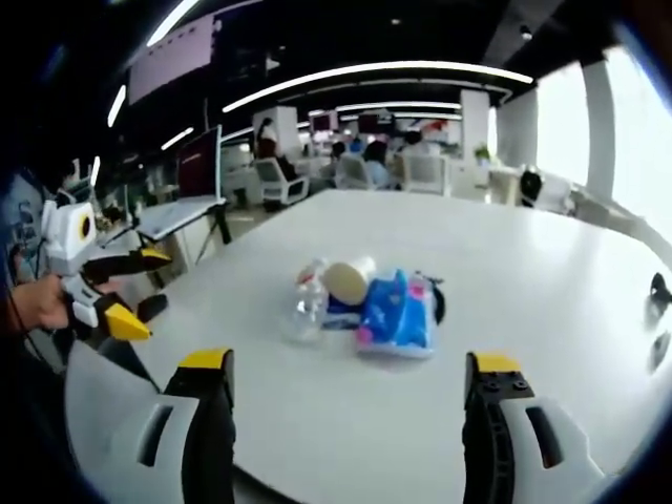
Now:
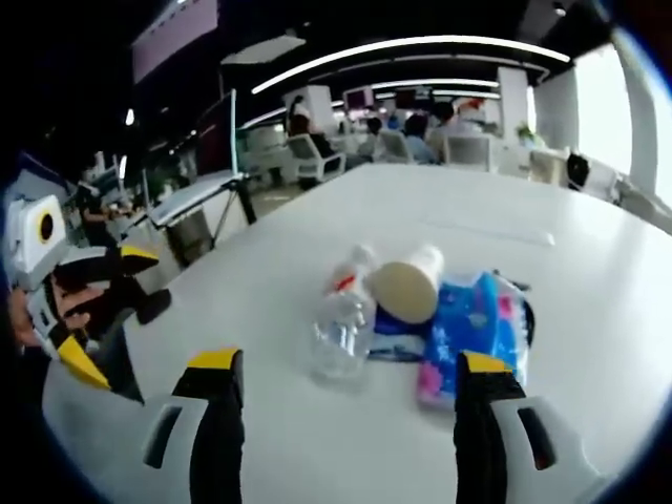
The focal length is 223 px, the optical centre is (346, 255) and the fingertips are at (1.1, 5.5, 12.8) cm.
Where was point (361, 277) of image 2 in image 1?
[318, 275]
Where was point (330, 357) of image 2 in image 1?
[296, 328]
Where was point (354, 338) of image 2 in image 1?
[314, 315]
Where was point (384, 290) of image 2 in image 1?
[332, 283]
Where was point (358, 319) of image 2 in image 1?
[315, 302]
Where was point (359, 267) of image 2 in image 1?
[317, 269]
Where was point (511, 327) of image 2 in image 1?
[423, 304]
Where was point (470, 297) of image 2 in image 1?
[391, 286]
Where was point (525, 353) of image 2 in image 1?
[435, 321]
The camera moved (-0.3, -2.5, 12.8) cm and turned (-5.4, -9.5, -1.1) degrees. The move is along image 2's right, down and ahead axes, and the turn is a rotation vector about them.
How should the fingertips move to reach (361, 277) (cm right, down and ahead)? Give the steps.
Match in image 1: (318, 275)
Lens distortion: small
Without the rotation = (318, 275) rotated by (5.4, 9.5, 1.1) degrees = (355, 254)
Disparity in y = 254 - 277 = -23 px
Pixels from centre = 254 - 255 = -1 px
Depth = (focal length * move down - pixels from centre * move ahead) / disparity = (223 * (-2.5) - (-1) * 12.8) / (-23) = (-557.5 - (-12.8)) / (-23) = -544.7 / (-23) = 23.7 cm
Right of the camera = (x - centre x) * depth / focal length = (361 - 346) * 23.7 / 223 = 1.6 cm
Down from the camera = (y - centre y) * depth / focal length = (277 - 255) * 23.7 / 223 = 2.3 cm
Offset = (right, down, depth) - fingertips = (1.6, 2.3, 23.7) - (1.1, 5.5, 12.8) = (0.5, -3.2, 10.9) cm
Between the fingers? no
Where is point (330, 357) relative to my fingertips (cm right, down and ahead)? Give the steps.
Match in image 1: (296, 328)
Lens distortion: small
Without the rotation = (296, 328) rotated by (5.4, 9.5, 1.1) degrees = (333, 303)
Disparity in y = 303 - 357 = -54 px
Pixels from centre = 303 - 255 = 48 px
Depth = (focal length * move down - pixels from centre * move ahead) / disparity = (223 * (-2.5) - 48 * 12.8) / (-54) = (-557.5 - 614.4) / (-54) = -1171.9 / (-54) = 21.7 cm
Right of the camera ≈ -1.7 cm
Down from the camera ≈ 10.7 cm
Offset = (right, down, depth) - fingertips = (-1.7, 10.7, 21.7) - (1.1, 5.5, 12.8) = (-2.8, 5.2, 8.9) cm
Between the fingers? no
